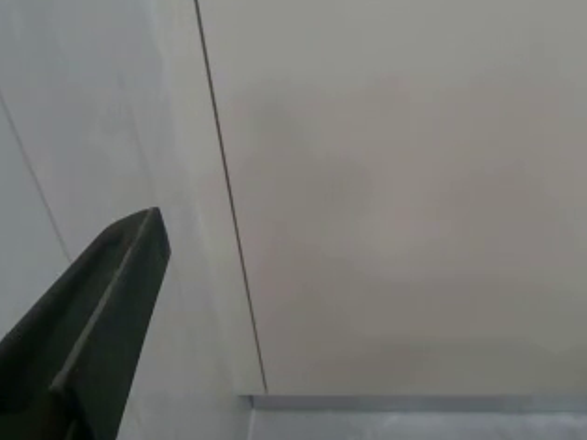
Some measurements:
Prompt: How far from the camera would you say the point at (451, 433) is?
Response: Around 0.777 m

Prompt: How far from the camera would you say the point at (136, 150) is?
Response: Around 0.398 m

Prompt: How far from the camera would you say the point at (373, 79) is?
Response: Around 0.450 m

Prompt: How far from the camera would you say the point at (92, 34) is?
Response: Around 0.339 m

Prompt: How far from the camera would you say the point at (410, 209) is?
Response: Around 0.523 m

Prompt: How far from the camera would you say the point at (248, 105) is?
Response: Around 0.466 m

